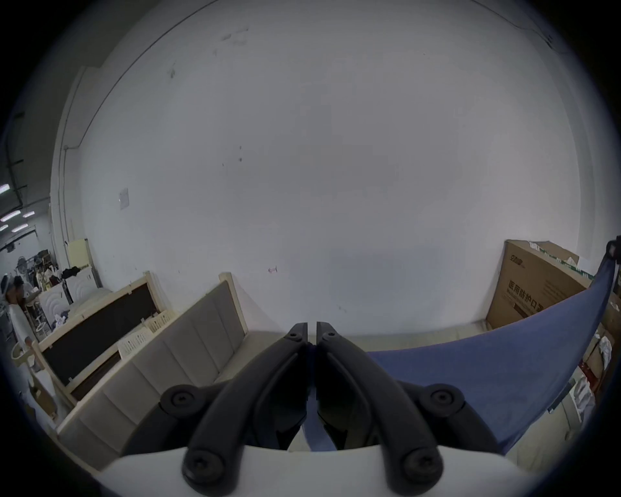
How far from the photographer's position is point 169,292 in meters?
1.130

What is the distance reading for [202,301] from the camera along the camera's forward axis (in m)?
0.700

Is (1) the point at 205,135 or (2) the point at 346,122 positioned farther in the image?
(1) the point at 205,135

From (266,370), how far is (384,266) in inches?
31.16

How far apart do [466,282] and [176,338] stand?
1326mm

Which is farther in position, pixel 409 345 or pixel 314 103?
pixel 409 345

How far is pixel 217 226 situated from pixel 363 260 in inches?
29.16

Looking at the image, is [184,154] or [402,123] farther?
[184,154]

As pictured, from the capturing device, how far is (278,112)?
665 mm

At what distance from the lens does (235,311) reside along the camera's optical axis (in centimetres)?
93.2

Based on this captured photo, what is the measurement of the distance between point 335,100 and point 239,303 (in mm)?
1140

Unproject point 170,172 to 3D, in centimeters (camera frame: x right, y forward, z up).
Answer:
(-85.1, 84.8, 46.6)

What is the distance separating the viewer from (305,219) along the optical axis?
784 millimetres

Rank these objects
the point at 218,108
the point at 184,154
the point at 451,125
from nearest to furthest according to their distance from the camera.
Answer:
1. the point at 451,125
2. the point at 218,108
3. the point at 184,154

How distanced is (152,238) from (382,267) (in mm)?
1503

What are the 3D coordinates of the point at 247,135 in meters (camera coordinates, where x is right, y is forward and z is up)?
(-0.293, 0.719, 0.530)

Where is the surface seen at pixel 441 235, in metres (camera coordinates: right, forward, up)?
(0.581, 0.686, 0.064)

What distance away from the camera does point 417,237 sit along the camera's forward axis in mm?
713

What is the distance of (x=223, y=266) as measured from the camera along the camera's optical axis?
0.937 meters

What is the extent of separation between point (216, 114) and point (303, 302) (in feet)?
3.582

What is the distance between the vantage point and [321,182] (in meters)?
0.729

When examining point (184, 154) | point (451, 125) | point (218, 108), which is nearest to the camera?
point (451, 125)

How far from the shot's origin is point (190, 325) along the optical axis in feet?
1.969
